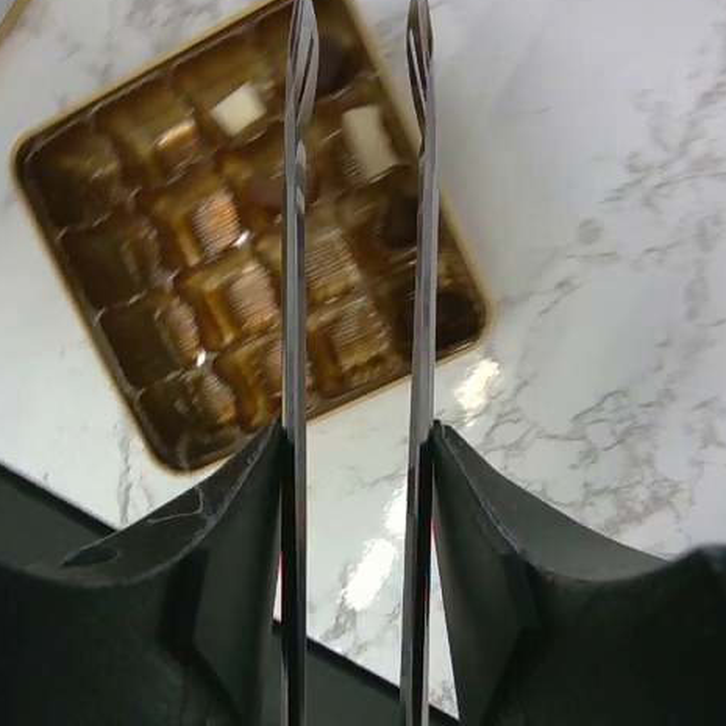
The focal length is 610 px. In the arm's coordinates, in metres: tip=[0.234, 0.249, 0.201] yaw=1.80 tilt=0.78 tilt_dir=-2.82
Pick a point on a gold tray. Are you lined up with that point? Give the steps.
Gold tray: at (164, 336)
Where the gripper would land if lowered vertically: (385, 371)
Offset right in the picture: about -0.118 m
Offset up in the picture: about 0.014 m
Picture right, in the arm's axes = (cos(yaw), sin(yaw)) = (cos(1.80), sin(1.80)) = (-0.227, 0.974)
Picture up, in the arm's axes = (-sin(yaw), cos(yaw)) = (-0.974, -0.227)
Move = offset right * picture right + offset up * picture up = -0.118 * (-0.227, 0.974) + 0.014 * (-0.974, -0.227) = (0.013, -0.118) m
New position = tip + move = (0.234, 0.249) + (0.013, -0.118) = (0.247, 0.131) m
Distance to move = sqrt(0.013^2 + (-0.118)^2) = 0.119 m
Lined up (within 0.02 m)? 0.119 >= 0.02, so no
